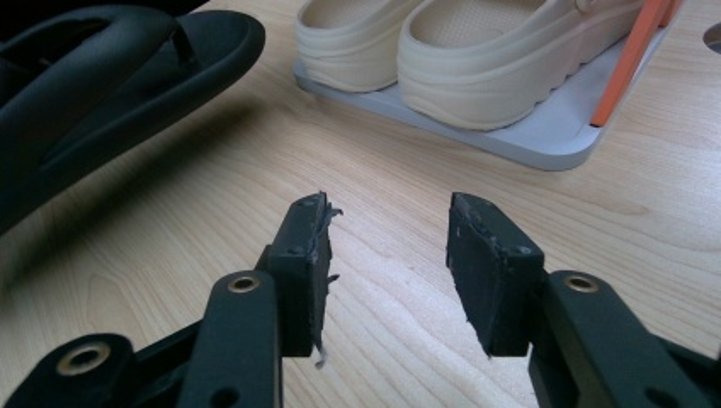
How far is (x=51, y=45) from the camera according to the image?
23.8 cm

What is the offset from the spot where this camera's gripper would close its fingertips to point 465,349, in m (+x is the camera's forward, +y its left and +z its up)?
(0.048, -0.037, -0.057)

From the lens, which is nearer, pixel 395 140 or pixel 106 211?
pixel 395 140

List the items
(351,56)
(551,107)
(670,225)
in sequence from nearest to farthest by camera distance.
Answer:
(670,225), (551,107), (351,56)

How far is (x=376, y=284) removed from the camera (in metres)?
0.189

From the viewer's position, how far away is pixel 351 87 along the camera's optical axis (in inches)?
10.44

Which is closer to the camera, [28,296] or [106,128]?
[106,128]

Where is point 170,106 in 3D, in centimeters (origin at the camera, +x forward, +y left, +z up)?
(22.2, 11.4, 5.9)

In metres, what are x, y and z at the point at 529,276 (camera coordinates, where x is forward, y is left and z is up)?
(0.072, -0.033, -0.014)

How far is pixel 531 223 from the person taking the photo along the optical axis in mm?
190

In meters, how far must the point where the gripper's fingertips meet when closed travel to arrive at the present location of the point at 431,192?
0.110

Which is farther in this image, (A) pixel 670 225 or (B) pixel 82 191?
(B) pixel 82 191

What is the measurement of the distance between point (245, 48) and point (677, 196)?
262 mm

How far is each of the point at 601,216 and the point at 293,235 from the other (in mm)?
169

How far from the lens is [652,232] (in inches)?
6.80

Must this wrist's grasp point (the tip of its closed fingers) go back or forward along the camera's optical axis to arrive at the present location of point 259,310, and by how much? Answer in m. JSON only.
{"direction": "back", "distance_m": 0.049}

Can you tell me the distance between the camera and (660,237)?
0.170 metres

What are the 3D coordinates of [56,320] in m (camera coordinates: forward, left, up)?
(0.222, 0.183, -0.071)

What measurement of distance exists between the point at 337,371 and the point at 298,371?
19 mm

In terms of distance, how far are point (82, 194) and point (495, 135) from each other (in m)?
0.314

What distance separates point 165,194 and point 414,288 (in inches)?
7.77

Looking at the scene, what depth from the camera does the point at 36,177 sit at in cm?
18.7

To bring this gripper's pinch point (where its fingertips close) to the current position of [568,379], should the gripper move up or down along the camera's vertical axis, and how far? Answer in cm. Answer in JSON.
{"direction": "down", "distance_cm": 2.4}

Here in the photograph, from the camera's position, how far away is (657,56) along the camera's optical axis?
244mm

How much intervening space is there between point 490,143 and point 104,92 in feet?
0.720

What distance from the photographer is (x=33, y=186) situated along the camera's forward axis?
187 millimetres

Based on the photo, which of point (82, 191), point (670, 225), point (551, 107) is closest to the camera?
point (670, 225)
